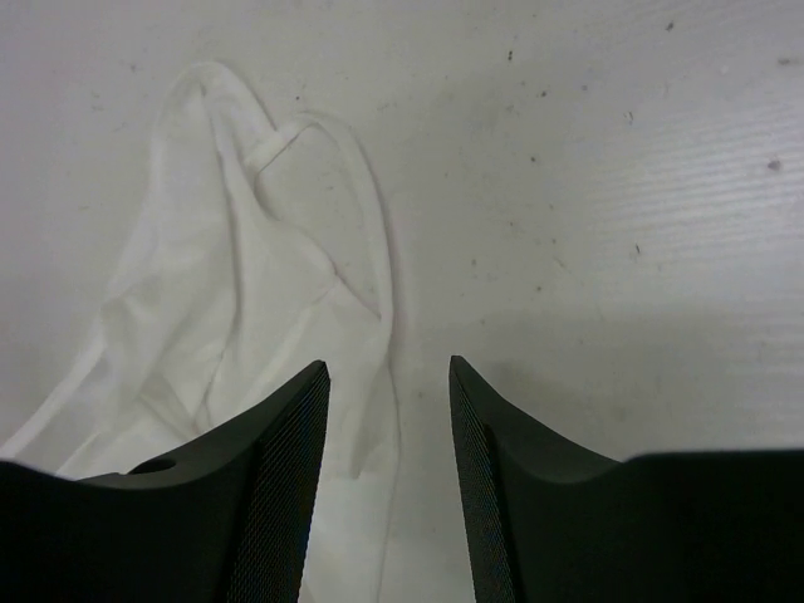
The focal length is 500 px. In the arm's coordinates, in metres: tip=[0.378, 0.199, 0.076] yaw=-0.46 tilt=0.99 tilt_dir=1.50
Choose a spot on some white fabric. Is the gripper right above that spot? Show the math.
White fabric: pixel (224, 300)
Where the gripper would land: (461, 355)
Error right in the image ≈ -0.134 m
Error up in the image ≈ 0.025 m
Image right, in the arm's axes = (cos(yaw), sin(yaw)) = (cos(-0.46), sin(-0.46)) = (0.896, -0.444)
Image up, in the arm's axes = (-sin(yaw), cos(yaw)) = (0.444, 0.896)
Move = error right · image right + error up · image up = -0.134 · (0.896, -0.444) + 0.025 · (0.444, 0.896) = (-0.109, 0.082) m
Goal = tip + move = (0.378, 0.199) + (-0.109, 0.082) = (0.269, 0.281) m
Distance to move = √((-0.109)² + 0.082²) = 0.136 m
Lined up (within 0.02 m)? 0.136 ≥ 0.02, so no
